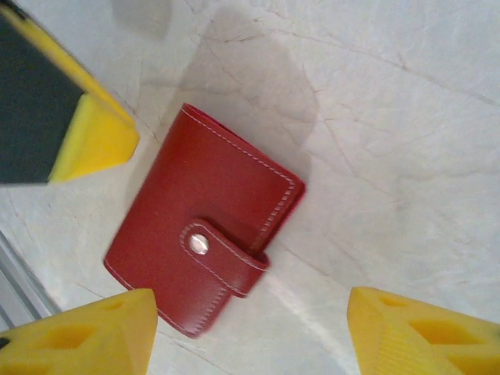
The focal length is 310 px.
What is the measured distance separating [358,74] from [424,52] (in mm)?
27

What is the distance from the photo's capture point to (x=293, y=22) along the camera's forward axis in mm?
150

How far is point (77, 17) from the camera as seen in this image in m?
0.201

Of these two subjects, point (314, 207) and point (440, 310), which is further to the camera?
point (314, 207)

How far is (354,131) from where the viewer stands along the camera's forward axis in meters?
0.142

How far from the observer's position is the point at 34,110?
98 mm

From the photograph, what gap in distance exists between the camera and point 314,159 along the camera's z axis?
0.149 metres

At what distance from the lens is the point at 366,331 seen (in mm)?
80

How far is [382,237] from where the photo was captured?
13.9 centimetres

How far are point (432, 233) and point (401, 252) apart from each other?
1.5 centimetres

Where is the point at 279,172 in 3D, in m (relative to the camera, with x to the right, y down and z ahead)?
(0.015, -0.007, 0.141)

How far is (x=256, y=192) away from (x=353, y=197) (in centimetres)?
4.5

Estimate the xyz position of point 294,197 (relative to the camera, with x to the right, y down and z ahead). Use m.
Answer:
(0.022, 0.004, 0.142)

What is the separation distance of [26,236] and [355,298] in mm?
243

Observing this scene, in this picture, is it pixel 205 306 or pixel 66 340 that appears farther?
pixel 205 306

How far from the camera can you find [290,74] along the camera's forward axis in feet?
0.496

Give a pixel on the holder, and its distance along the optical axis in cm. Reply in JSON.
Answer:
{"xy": [203, 234], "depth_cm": 14.8}

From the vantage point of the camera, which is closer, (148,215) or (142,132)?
(148,215)
